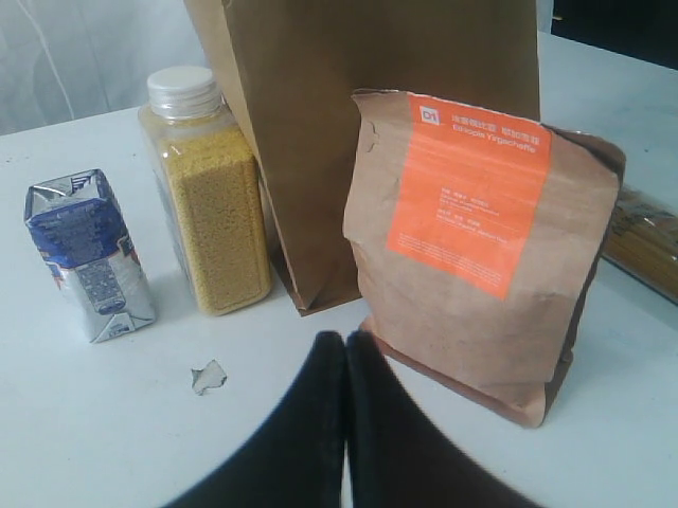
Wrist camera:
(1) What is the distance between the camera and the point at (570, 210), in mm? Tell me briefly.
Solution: 216 millimetres or so.
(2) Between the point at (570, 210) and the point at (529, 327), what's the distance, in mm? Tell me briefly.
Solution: Around 65 millimetres, point to point.
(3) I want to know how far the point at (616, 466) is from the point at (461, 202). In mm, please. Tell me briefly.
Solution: Roughly 162 millimetres.
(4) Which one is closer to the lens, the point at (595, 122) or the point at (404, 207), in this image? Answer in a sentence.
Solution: That would be the point at (404, 207).
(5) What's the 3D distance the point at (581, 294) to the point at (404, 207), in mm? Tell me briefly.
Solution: roughly 95 millimetres
